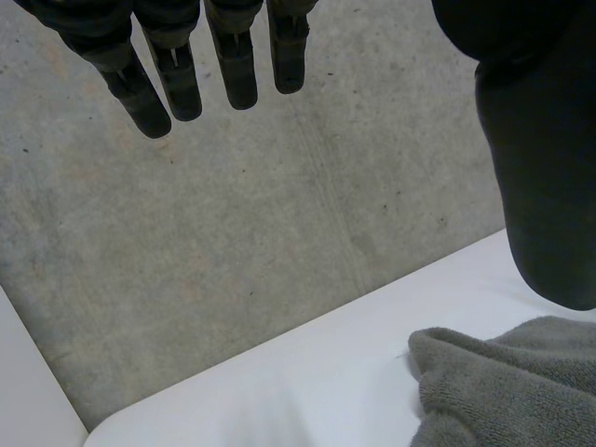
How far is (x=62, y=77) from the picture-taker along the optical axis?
22.08 inches

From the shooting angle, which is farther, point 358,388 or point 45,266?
point 45,266

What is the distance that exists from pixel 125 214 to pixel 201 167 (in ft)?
0.493

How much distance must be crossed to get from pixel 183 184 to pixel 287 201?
0.185 meters

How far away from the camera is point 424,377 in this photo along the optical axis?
1.324 ft

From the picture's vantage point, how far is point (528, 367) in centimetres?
34.7

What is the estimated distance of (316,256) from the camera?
706 mm

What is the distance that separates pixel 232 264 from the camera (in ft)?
2.192

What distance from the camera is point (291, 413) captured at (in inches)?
19.60

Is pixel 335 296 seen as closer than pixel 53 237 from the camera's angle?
No

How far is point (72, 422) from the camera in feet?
1.985

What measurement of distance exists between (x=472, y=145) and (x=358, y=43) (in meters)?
0.314

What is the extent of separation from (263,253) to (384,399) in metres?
0.323

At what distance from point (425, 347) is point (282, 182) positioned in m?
0.371

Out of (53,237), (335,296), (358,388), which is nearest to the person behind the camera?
(358,388)

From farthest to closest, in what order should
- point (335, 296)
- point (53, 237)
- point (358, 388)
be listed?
point (335, 296) > point (53, 237) > point (358, 388)

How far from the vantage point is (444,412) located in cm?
35.2

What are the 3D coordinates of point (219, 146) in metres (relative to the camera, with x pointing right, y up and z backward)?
(-0.138, 0.139, -0.634)

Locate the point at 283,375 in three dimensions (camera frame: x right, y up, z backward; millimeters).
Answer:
(-24, -237, -577)

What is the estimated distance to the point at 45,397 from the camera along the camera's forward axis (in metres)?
0.569

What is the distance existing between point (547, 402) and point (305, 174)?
1.601 feet

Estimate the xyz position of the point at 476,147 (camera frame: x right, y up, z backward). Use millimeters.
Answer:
(370, 165, -758)

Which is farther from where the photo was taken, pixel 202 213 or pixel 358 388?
pixel 202 213
